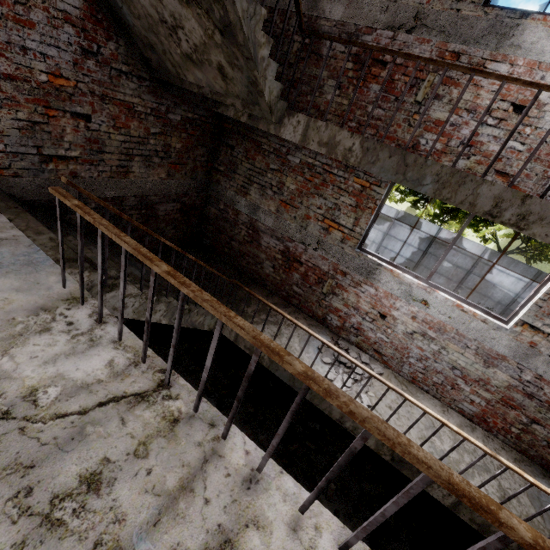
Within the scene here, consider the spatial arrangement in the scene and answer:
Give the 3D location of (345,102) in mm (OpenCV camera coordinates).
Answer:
(1145, -2817, 4496)

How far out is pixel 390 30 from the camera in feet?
12.9

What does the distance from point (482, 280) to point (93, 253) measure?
2130 cm

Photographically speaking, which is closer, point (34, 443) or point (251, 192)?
point (34, 443)

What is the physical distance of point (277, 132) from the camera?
11.7 feet

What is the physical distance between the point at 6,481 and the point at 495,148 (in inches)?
217

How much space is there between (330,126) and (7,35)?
3.57 meters

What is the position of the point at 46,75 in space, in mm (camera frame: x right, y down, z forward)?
(-2729, -2390, 3289)

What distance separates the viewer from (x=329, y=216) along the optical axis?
203 inches

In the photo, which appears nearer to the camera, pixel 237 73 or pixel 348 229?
pixel 237 73

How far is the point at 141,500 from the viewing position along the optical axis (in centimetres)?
129

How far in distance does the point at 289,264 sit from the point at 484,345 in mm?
3664

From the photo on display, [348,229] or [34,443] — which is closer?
[34,443]

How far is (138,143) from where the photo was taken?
15.1 ft

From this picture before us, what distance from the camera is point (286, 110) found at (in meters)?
3.42

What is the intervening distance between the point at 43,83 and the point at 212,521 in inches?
185

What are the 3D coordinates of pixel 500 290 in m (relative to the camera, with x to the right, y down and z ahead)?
(14.30, 0.95, 17.44)

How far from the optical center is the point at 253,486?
1475mm

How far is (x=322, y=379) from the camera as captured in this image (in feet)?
3.81

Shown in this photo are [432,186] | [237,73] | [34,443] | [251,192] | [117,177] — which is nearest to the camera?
[34,443]

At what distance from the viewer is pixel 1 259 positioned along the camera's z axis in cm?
227

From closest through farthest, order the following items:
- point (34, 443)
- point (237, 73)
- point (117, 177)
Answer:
1. point (34, 443)
2. point (237, 73)
3. point (117, 177)

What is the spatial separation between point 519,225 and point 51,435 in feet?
12.6
